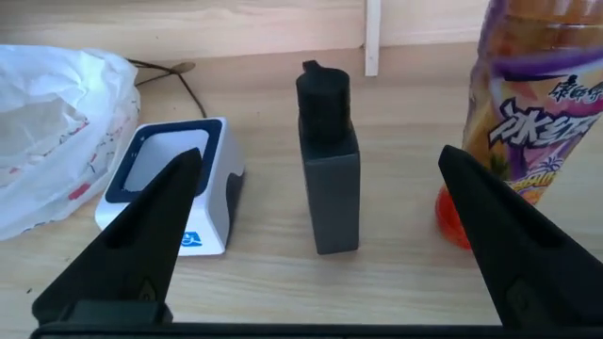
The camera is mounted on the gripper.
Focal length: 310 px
Report the depth value at point (53, 199).

30.6 centimeters

is point (367, 155) closer than 20 centimeters to the camera

no

Can the camera see the bag right now?

yes

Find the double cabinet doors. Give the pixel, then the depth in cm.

no double cabinet doors in this image

